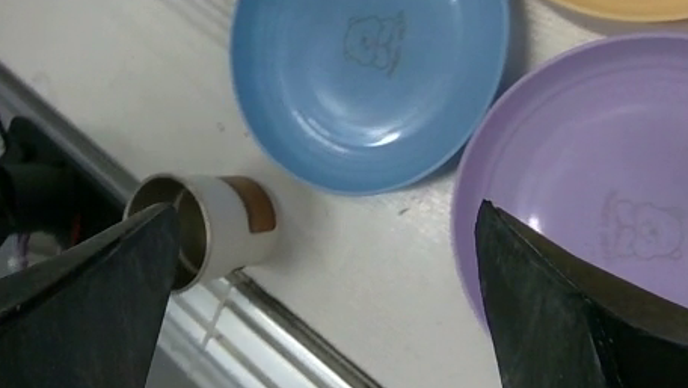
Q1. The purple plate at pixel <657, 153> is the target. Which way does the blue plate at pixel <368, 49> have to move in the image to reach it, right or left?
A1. Right.

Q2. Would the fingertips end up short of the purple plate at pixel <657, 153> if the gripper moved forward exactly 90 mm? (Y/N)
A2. Y.

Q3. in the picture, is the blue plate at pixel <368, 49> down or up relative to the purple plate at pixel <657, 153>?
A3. Up.

